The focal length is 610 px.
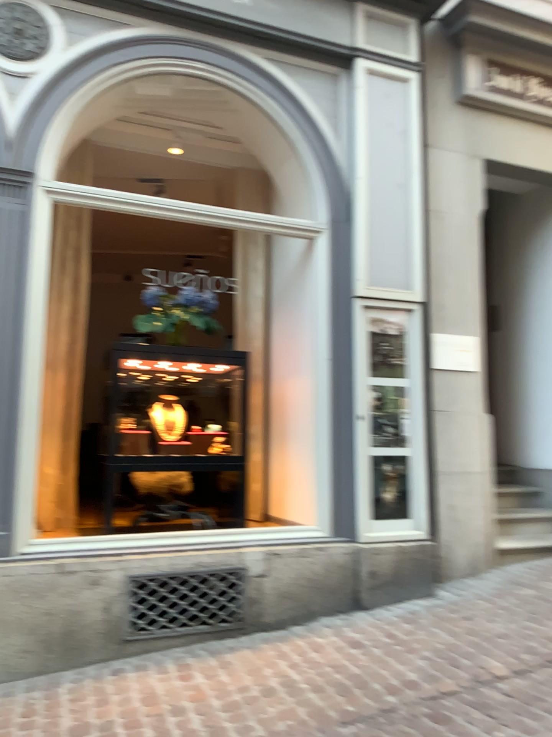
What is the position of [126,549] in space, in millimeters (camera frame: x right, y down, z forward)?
(-816, 1039, 3346)

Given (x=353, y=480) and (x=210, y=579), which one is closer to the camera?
(x=210, y=579)

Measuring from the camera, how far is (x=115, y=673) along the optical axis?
3014 mm

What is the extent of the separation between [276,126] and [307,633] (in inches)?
126

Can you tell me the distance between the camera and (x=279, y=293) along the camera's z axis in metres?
4.60

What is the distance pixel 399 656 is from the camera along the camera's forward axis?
3.06 m

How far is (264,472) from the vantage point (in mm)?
4395

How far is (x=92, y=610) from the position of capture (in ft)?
10.6

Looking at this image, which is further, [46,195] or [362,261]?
[362,261]

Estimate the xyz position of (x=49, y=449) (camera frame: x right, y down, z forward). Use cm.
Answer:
(-148, 58, 399)

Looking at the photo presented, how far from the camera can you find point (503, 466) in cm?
448

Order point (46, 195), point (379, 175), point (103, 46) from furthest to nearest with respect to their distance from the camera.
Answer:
point (379, 175), point (103, 46), point (46, 195)

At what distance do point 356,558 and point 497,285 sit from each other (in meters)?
2.43

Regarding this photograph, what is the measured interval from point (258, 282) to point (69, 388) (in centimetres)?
160

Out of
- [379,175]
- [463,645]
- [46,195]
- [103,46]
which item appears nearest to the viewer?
[463,645]

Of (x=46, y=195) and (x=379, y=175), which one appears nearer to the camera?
(x=46, y=195)

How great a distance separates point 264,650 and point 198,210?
8.63 feet

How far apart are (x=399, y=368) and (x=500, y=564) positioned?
5.19 feet

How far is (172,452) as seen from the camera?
413 cm

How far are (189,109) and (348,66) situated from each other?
3.81ft

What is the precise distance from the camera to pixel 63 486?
4.09 meters

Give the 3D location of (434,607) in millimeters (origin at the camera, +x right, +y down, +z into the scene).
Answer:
(975, 1509, 3725)

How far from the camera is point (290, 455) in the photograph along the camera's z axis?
4.25m
